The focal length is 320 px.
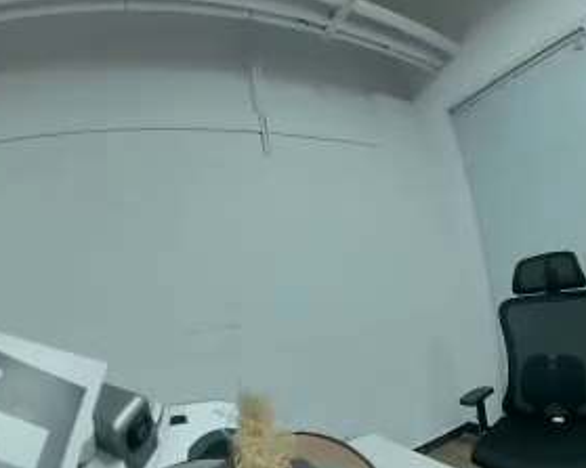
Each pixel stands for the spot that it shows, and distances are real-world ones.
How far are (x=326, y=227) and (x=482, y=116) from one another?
1.366m

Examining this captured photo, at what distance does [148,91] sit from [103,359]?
147.2 cm

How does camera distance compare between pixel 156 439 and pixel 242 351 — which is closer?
pixel 156 439

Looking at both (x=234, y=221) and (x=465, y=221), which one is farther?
(x=465, y=221)

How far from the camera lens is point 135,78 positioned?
169.9 centimetres

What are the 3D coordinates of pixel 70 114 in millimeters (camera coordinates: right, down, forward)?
(-1162, -695, 1485)

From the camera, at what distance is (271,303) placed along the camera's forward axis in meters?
1.605

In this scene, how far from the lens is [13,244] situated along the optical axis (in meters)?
1.189

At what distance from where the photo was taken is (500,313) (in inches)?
55.67

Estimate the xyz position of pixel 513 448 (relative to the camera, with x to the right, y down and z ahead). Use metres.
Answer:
(0.896, 0.787, 0.926)

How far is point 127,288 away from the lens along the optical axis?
1349 millimetres

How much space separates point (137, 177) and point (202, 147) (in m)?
0.390

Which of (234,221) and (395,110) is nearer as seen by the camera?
(234,221)

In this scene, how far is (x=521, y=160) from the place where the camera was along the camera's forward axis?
1.793 meters

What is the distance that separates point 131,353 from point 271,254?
865 millimetres

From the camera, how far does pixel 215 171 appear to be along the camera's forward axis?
1.709 meters

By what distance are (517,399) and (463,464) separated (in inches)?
26.92

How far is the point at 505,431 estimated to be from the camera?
42.27 inches

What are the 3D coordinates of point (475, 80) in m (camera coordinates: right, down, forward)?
(1.258, -1.109, 2.047)

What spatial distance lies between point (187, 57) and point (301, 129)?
840 millimetres

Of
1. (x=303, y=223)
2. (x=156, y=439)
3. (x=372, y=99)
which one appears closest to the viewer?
(x=156, y=439)

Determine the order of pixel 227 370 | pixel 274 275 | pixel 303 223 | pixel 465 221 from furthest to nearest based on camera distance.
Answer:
pixel 465 221 > pixel 303 223 > pixel 274 275 > pixel 227 370

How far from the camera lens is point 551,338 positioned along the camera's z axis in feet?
3.850
